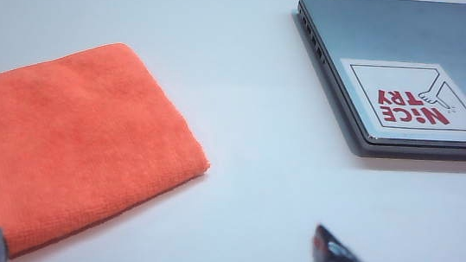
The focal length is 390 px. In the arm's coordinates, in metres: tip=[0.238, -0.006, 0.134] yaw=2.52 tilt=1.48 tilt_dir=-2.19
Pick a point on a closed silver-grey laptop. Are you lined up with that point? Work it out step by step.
Closed silver-grey laptop: pixel (392, 67)
Where the gripper would land, going straight down: below the image
Error right in the image ≈ 0.182 m
Error up in the image ≈ 0.237 m
Image right, in the arm's axes = (cos(yaw), sin(yaw)) = (cos(2.52), sin(2.52)) = (-0.813, 0.582)
Image up, in the arm's axes = (-sin(yaw), cos(yaw)) = (-0.582, -0.813)
Move = error right × image right + error up × image up = 0.182 × (-0.813, 0.582) + 0.237 × (-0.582, -0.813) = (-0.286, -0.087) m
Goal = tip + move = (0.238, -0.006) + (-0.286, -0.087) = (-0.048, -0.093) m
Length of the move = √((-0.286)² + (-0.087)²) = 0.299 m
Lined up (within 0.02 m)? 0.299 ≥ 0.02, so no
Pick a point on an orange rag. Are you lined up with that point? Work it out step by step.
Orange rag: pixel (55, 145)
Where the gripper would land, going straight down: below the image
Error right in the image ≈ -0.078 m
Error up in the image ≈ 0.130 m
Image right, in the arm's axes = (cos(yaw), sin(yaw)) = (cos(2.52), sin(2.52)) = (-0.813, 0.582)
Image up, in the arm's axes = (-sin(yaw), cos(yaw)) = (-0.582, -0.813)
Move = error right × image right + error up × image up = -0.078 × (-0.813, 0.582) + 0.130 × (-0.582, -0.813) = (-0.012, -0.151) m
Goal = tip + move = (0.238, -0.006) + (-0.012, -0.151) = (0.226, -0.157) m
Length of the move = √((-0.012)² + (-0.151)²) = 0.151 m
Lined up (within 0.02 m)? 0.151 ≥ 0.02, so no
